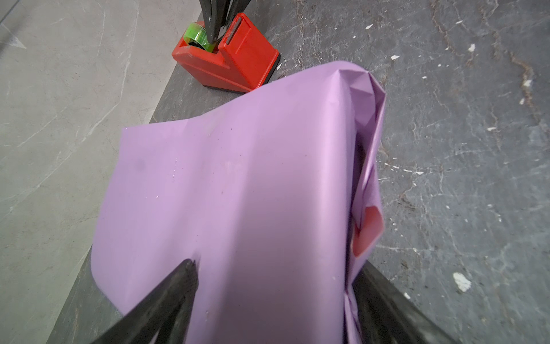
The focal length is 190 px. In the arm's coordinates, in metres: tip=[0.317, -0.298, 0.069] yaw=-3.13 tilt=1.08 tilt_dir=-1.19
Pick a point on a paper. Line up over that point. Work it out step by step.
Paper: pixel (230, 191)
Spot straight below the gripper: (273, 274)
Offset right in the image ≈ -0.012 m
Offset up in the image ≈ 0.036 m
Image right, in the arm's axes = (cos(yaw), sin(yaw)) = (cos(-3.13), sin(-3.13)) = (-1.000, -0.012)
Image up, in the arm's axes = (-sin(yaw), cos(yaw)) = (0.012, -1.000)
Move = offset right * image right + offset up * image up = -0.012 * (-1.000, -0.012) + 0.036 * (0.012, -1.000) = (0.012, -0.036) m
Target = tip + move = (0.317, -0.298) + (0.012, -0.036) = (0.329, -0.334) m
Distance to move = sqrt(0.012^2 + (-0.036)^2) = 0.038 m
Lined up before the move (within 0.02 m)? 0.038 >= 0.02, so no
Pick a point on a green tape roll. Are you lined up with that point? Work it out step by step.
Green tape roll: pixel (195, 32)
Spot straight below the gripper: (273, 274)
Offset right in the image ≈ -0.101 m
Offset up in the image ≈ 0.256 m
Image right, in the arm's axes = (cos(yaw), sin(yaw)) = (cos(-3.13), sin(-3.13)) = (-1.000, -0.012)
Image up, in the arm's axes = (-sin(yaw), cos(yaw)) = (0.012, -1.000)
Move = offset right * image right + offset up * image up = -0.101 * (-1.000, -0.012) + 0.256 * (0.012, -1.000) = (0.104, -0.255) m
Target = tip + move = (0.317, -0.298) + (0.104, -0.255) = (0.421, -0.553) m
Distance to move = sqrt(0.104^2 + (-0.255)^2) = 0.275 m
Lined up (within 0.02 m)? 0.275 >= 0.02, so no
